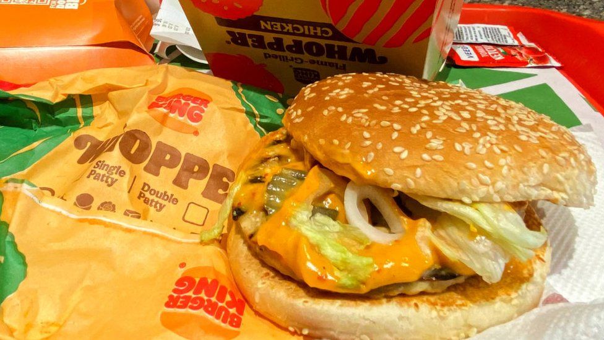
Estimate the distance from the camera to the burger at (400, 209). Answer in centimeters. Round it. 19
Estimate the distance from the camera to the bottom bun at (390, 311). Answer in centimeters. Round it. 18
Estimate the distance from the camera to the onion ring at (381, 205). Answer in centimeters. Round it. 20
Estimate the distance from the camera to the sesame seed bun top at (439, 140). Answer in centimeters. Round it. 19
Estimate the distance from the camera to pixel (131, 218). Answer in centimeters. Round it. 23
Estimate the distance from the camera to pixel (236, 140). Answer in centimeters. Round it. 27
